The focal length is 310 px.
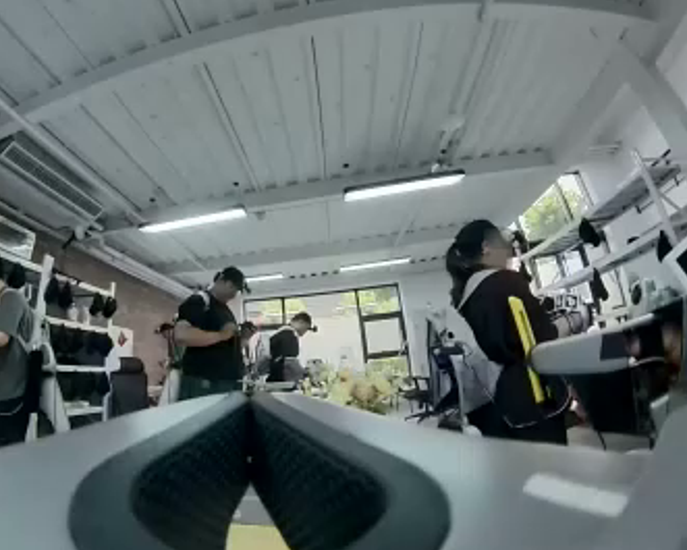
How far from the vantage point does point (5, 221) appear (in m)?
1.538

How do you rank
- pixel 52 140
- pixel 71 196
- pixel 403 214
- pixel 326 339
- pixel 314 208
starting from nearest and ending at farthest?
1. pixel 52 140
2. pixel 71 196
3. pixel 314 208
4. pixel 403 214
5. pixel 326 339

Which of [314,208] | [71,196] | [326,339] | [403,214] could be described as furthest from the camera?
[326,339]

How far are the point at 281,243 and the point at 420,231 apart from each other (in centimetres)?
232.7

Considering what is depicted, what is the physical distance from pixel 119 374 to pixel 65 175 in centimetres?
210.9

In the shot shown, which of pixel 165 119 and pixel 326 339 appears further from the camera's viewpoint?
pixel 326 339

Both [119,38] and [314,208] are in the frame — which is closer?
[119,38]

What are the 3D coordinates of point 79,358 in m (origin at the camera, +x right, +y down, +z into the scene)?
(-2.580, 0.941, 2.400)

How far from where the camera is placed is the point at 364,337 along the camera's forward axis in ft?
18.082

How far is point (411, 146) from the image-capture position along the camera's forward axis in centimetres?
316.4

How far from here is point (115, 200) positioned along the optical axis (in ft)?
8.772

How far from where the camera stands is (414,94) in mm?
2451

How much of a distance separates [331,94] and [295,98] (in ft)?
0.937

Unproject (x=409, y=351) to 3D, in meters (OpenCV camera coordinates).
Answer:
(1.148, 1.300, 5.476)

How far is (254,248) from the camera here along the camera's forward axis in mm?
4993

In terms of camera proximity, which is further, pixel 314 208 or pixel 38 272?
pixel 314 208

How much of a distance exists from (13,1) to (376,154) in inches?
129.97

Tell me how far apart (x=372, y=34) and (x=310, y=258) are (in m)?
3.586

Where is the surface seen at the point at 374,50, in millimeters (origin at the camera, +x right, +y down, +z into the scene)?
(306, -1565, 1956)

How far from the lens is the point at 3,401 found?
3.396 ft

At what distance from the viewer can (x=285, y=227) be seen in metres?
4.454

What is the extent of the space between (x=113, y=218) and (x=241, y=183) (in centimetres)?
184.8

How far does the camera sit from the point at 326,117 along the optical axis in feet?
8.245
